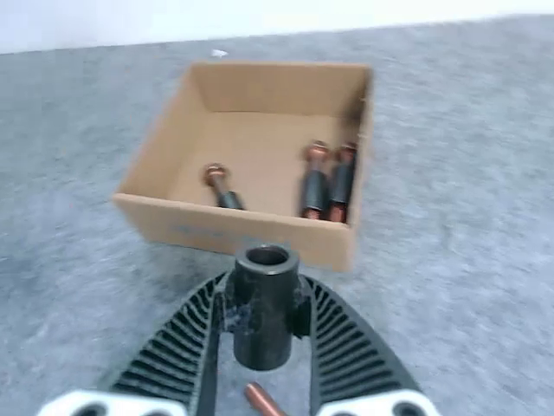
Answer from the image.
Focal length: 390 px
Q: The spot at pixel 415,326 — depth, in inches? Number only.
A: 8.8
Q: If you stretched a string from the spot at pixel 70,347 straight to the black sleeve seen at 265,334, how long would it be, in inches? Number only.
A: 7.7
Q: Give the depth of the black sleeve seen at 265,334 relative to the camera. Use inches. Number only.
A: 4.4
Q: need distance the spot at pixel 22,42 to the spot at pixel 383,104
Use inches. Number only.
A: 18.4
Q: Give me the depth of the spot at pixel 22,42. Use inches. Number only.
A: 19.5
